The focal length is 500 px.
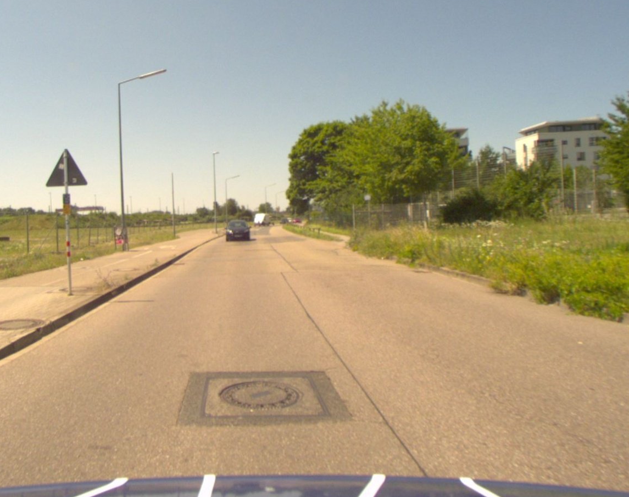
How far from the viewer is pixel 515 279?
33.1 ft

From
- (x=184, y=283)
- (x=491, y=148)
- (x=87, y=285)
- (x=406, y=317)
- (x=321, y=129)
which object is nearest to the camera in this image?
(x=406, y=317)

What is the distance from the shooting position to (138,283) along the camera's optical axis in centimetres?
1206

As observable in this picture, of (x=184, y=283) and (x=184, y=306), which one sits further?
(x=184, y=283)

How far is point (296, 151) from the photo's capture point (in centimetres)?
6734

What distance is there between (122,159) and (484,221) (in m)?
19.0

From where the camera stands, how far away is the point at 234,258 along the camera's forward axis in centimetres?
1991

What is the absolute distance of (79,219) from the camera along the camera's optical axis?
24999 millimetres

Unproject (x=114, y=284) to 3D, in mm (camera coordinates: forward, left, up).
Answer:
(11040, 4728, -851)

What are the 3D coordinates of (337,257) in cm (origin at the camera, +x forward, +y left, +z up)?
(1967, -65, -32)

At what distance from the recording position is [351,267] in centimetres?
1607

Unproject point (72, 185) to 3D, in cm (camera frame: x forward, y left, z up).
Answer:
(891, 471, 120)

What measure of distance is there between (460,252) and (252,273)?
218 inches

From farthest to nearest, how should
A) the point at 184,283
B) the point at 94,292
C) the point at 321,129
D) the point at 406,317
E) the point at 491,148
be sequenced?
the point at 491,148 > the point at 321,129 > the point at 184,283 > the point at 94,292 > the point at 406,317

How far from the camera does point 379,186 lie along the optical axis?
125ft

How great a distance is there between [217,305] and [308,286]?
2881 millimetres

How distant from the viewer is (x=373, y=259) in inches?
746

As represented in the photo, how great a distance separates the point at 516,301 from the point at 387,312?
8.77ft

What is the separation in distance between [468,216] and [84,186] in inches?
931

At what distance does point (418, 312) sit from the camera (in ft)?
29.5

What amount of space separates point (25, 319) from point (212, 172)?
1778 inches

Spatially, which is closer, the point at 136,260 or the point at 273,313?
the point at 273,313

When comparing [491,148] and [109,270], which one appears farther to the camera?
[491,148]
